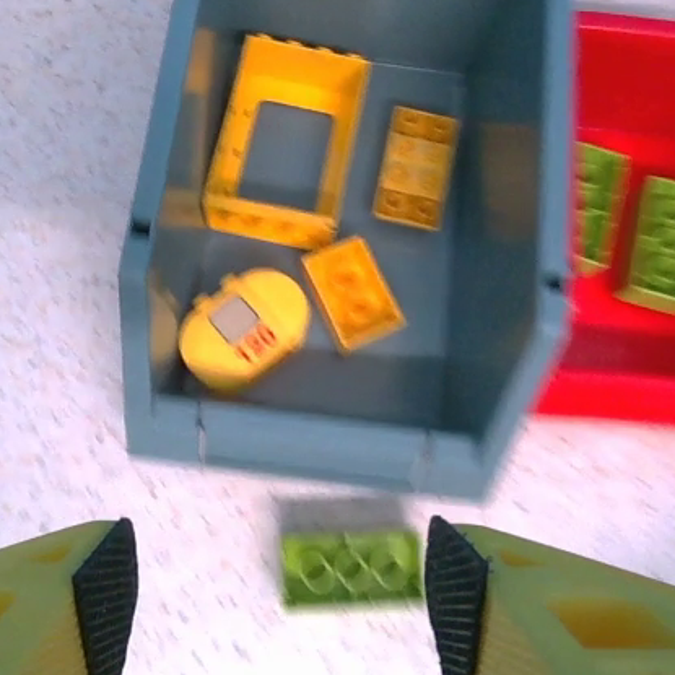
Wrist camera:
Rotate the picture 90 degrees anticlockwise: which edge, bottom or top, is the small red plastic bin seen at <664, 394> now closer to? Top.
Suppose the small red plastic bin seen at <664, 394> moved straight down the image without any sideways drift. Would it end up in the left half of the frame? No.
